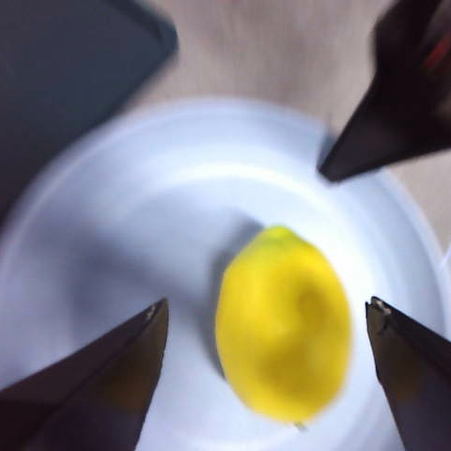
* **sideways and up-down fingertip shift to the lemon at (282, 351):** right 0.6 centimeters; down 5.1 centimeters
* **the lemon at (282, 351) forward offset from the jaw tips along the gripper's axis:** 4.9 centimeters
